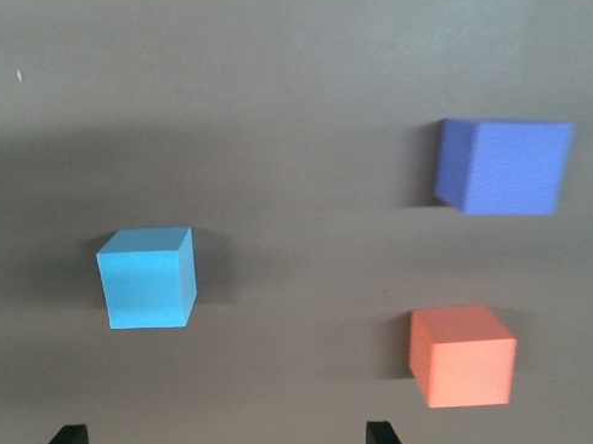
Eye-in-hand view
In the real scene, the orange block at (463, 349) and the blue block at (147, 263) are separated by 9.7 in, point to point.
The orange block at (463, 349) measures 3.2 in across.
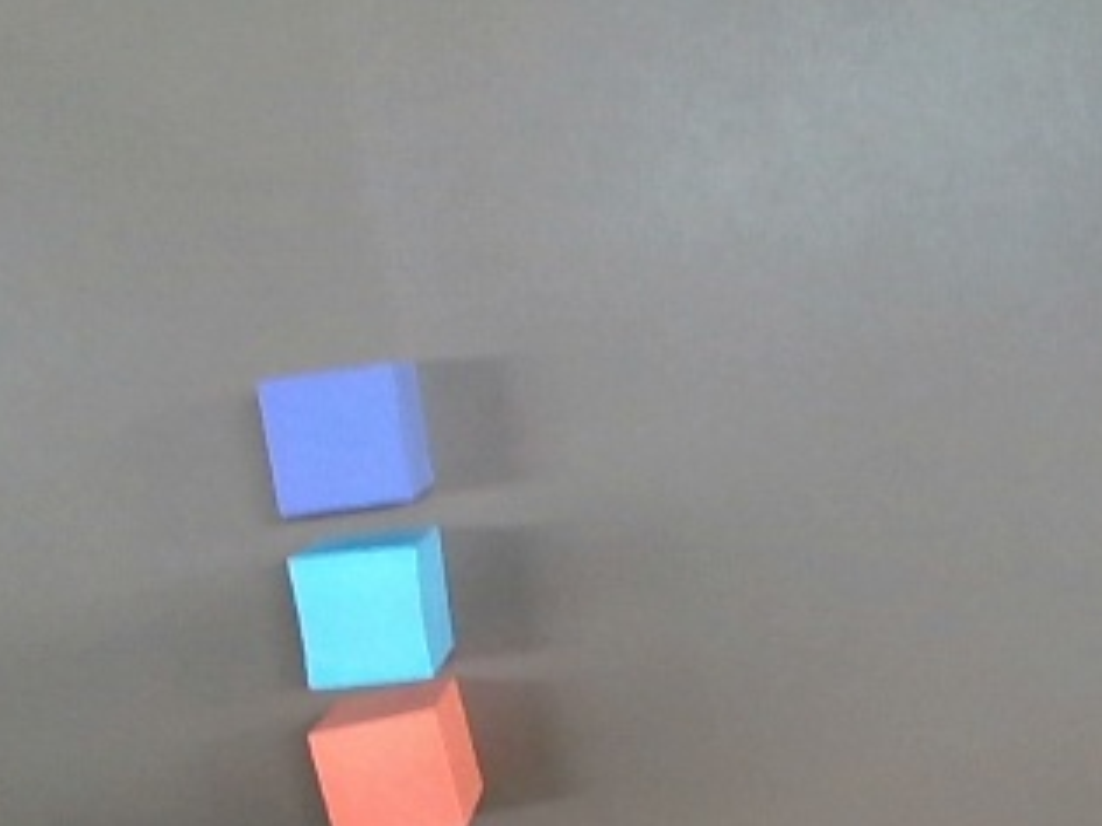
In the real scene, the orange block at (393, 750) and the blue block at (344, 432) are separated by 5.8 in, point to point.
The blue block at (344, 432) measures 2.8 in across.
